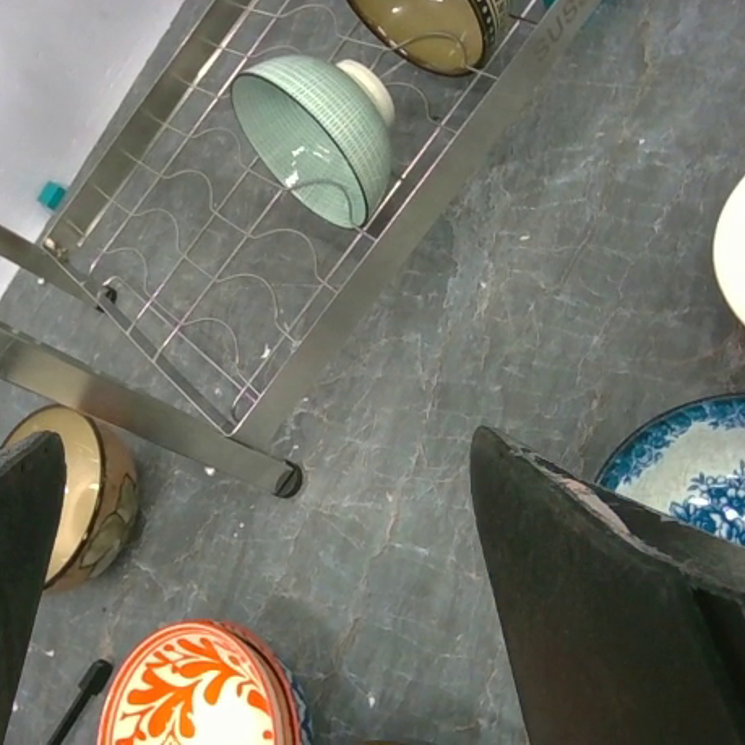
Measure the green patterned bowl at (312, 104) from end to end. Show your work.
Physical size ≈ 9.5 cm
Opposite edges: (261, 62), (386, 187)
Size in pixels = √((386 - 261)² + (187 - 62)²) = 177 px
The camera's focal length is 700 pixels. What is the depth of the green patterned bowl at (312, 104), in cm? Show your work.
Depth = focal length · physical size / size in pixels = 700 · 9.5 / 177 = 37.6 cm
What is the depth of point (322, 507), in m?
0.420
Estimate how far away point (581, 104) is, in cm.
41.6
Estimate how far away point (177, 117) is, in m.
0.644
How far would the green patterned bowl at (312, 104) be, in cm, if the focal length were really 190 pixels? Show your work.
Depth = focal length · physical size / size in pixels = 190 · 9.5 / 177 = 10.2 cm
